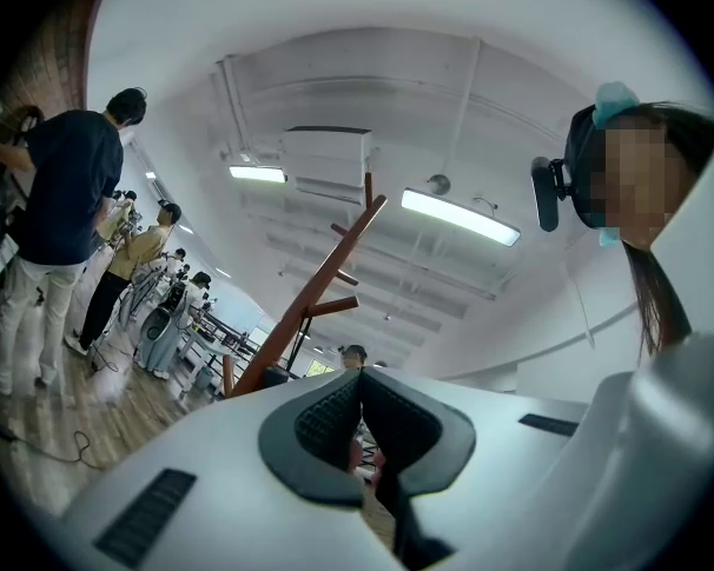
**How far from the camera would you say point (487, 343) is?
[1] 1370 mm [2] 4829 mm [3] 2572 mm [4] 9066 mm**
3

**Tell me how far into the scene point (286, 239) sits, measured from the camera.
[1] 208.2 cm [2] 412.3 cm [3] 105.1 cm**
2

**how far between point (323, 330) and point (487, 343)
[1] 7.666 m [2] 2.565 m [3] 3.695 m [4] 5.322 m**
4

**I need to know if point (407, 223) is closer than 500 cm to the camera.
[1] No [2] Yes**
2

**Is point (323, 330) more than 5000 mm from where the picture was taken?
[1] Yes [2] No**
1

